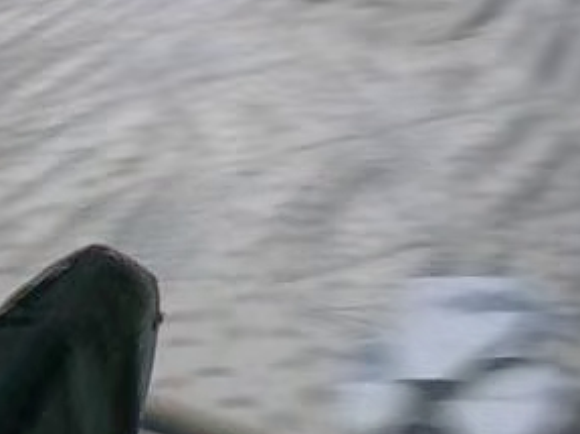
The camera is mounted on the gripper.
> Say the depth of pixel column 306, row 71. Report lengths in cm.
51.2 cm
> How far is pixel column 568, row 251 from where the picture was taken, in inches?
13.7 in
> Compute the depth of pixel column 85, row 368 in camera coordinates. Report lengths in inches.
3.0 in
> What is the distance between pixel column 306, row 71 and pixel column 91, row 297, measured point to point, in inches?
17.3 in
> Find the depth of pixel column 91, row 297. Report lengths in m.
0.085 m
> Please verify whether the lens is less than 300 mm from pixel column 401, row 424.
yep
